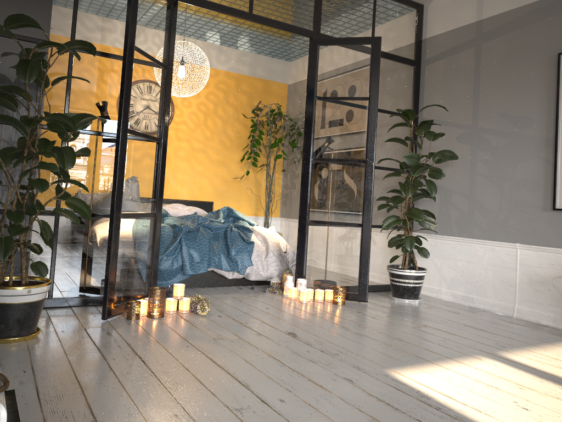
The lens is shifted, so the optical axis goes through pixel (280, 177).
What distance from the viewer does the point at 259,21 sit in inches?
163

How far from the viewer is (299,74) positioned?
23.6ft

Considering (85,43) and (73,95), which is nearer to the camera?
(85,43)

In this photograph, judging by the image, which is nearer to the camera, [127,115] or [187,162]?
[127,115]

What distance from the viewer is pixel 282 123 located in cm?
687

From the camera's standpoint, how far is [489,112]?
4356 mm

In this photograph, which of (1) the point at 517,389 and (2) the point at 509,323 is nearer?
(1) the point at 517,389

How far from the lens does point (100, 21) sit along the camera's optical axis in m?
3.47

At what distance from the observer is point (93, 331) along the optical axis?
9.18ft

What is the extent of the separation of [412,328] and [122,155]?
227 cm

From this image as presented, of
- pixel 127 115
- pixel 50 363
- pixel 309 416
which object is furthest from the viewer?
pixel 127 115

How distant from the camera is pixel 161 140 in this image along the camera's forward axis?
3.62 meters

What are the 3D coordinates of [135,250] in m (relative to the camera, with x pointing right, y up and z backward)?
(-1.00, -0.50, -3.34)

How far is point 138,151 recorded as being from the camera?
3320 millimetres

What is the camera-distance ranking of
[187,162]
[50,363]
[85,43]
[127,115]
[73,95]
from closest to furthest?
[50,363] → [85,43] → [127,115] → [73,95] → [187,162]

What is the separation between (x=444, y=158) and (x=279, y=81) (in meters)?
3.92

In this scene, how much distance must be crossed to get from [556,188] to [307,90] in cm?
218

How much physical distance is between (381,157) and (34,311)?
3356mm

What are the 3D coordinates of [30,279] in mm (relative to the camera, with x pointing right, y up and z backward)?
(-1444, -588, -2798)

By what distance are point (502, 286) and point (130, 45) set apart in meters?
3.49

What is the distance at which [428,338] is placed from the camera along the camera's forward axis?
3126mm

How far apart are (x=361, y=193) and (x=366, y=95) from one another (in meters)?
0.85

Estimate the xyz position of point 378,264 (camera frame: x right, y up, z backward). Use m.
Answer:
(0.97, -0.86, -4.79)
